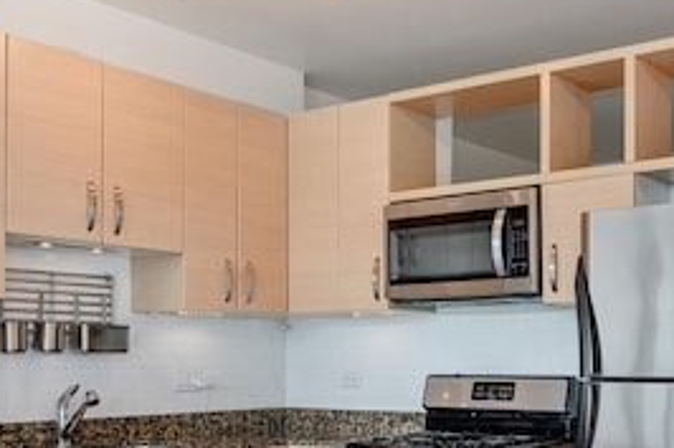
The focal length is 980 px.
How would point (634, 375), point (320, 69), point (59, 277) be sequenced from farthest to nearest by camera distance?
1. point (320, 69)
2. point (59, 277)
3. point (634, 375)

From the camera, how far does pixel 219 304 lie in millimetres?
4251

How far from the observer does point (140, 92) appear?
4.04 meters

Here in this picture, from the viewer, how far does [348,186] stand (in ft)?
14.5

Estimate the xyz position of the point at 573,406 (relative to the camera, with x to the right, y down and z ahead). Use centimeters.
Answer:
(100, 76, 400)

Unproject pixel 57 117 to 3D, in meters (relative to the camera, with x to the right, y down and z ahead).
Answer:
(-0.99, -0.37, 3.75)

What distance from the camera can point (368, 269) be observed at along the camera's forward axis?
4.31 metres

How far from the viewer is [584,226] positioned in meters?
3.24

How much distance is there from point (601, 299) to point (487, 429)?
1.27 meters

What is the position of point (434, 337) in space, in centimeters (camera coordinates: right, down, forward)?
(46, 54, 458)

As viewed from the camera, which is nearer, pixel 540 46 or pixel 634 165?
pixel 634 165

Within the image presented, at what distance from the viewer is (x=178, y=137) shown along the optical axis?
13.7 ft

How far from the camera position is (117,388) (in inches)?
164

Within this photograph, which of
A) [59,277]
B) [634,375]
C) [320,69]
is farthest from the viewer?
[320,69]

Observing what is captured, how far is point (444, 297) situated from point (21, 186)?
5.36 feet

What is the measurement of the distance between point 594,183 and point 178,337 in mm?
1975

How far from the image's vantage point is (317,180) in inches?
178

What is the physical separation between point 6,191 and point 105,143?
450mm

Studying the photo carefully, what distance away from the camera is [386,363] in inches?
185

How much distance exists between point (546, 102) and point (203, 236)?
59.4 inches

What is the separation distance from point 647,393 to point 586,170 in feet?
3.25

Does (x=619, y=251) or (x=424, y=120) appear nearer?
(x=619, y=251)

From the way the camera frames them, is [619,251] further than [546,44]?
No
